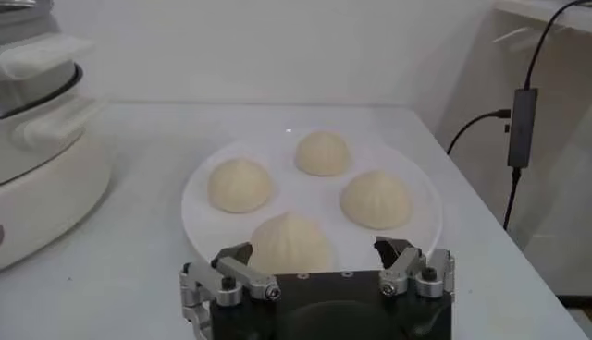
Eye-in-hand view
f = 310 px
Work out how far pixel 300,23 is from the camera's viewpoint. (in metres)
Approximately 0.56 metres
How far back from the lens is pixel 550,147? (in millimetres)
Approximately 604 millimetres
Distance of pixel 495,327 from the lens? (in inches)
Approximately 11 inches
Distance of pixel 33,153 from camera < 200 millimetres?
No
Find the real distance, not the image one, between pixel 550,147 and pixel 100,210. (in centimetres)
Approximately 79 centimetres
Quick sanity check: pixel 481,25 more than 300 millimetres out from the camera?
Yes
